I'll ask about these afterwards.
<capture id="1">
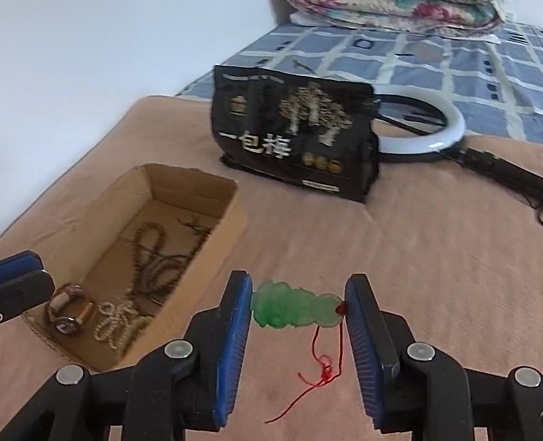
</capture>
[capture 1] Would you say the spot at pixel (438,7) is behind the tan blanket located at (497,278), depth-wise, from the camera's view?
Yes

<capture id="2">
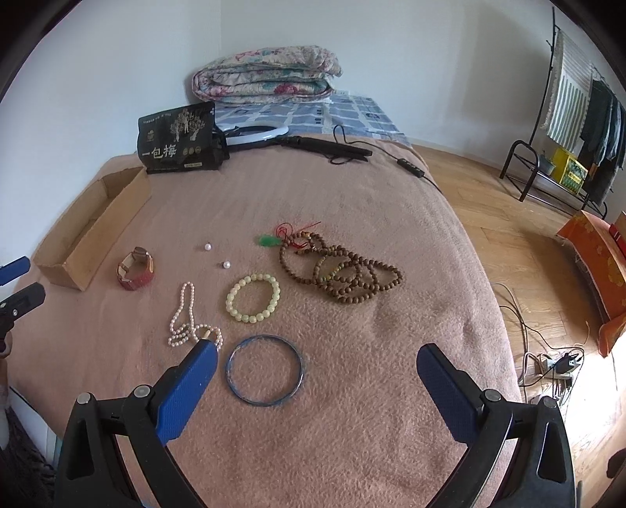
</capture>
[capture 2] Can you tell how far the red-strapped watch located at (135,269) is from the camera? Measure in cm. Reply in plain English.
26.9 centimeters.

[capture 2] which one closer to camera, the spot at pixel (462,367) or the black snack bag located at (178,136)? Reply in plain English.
The spot at pixel (462,367).

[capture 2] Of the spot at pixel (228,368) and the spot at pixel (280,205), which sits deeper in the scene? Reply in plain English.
Probably the spot at pixel (280,205).

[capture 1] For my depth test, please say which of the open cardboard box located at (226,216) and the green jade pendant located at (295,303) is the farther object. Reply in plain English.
The open cardboard box is further away.

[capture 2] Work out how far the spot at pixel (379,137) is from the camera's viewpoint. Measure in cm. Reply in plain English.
The depth is 64.7 centimeters.

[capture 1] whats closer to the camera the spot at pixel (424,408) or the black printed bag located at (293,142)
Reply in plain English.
It looks like the spot at pixel (424,408) is nearer.

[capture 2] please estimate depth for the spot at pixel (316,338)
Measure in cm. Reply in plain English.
It's about 22.4 centimeters away.

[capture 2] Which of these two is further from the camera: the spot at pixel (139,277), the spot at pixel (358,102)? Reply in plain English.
My answer is the spot at pixel (358,102).

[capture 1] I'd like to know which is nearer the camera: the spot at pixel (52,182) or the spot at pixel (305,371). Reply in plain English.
The spot at pixel (305,371) is closer to the camera.

